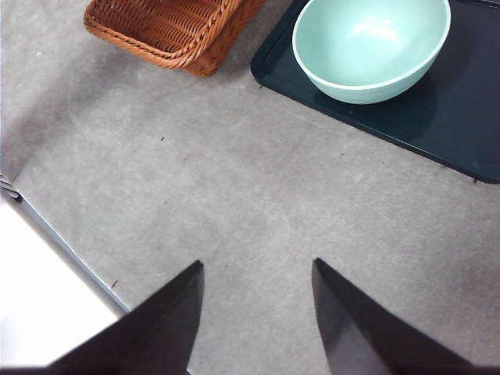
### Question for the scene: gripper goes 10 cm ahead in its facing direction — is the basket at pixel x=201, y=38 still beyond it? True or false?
True.

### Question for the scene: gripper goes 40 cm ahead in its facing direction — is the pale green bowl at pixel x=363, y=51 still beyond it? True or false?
False.

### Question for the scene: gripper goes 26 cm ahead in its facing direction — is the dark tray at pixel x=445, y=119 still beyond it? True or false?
False.

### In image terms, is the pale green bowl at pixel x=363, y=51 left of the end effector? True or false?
False.

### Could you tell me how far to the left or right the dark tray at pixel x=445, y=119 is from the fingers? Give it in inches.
6.1 right

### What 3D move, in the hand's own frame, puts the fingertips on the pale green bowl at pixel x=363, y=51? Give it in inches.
4.0 right; 2.8 up; 10.1 forward

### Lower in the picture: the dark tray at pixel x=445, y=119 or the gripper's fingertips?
The gripper's fingertips.

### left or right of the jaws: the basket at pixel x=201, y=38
left

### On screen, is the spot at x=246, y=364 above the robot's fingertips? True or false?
False.

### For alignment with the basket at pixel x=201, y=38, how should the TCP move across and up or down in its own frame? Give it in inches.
2.0 left; 3.2 up

